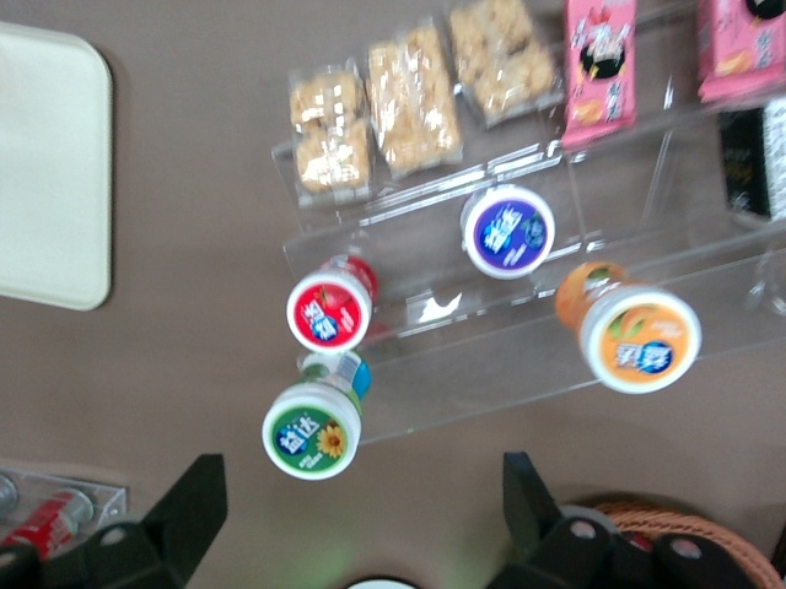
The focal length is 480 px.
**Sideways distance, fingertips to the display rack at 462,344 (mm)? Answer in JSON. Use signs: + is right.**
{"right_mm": 74}

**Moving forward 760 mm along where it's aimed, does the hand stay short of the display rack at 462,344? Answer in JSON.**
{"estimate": false}

